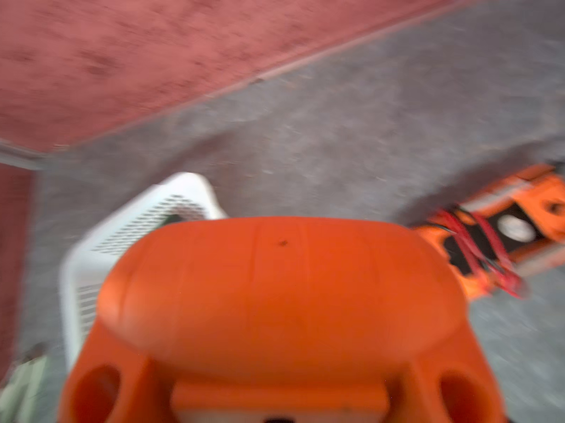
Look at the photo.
Which is closer to the camera if you compare the surface at (180, 154) and the surface at (560, 123)?

the surface at (560, 123)

More than 79cm between the camera and the surface at (174, 75)?

no

Need the closer of the surface at (33, 48) and the surface at (481, 66) to the camera.

the surface at (481, 66)

Estimate the camera's range to the surface at (519, 141). (in cm)

26.7cm

How far is the surface at (68, 243) from me, looking through this camera in cm?

52.7cm

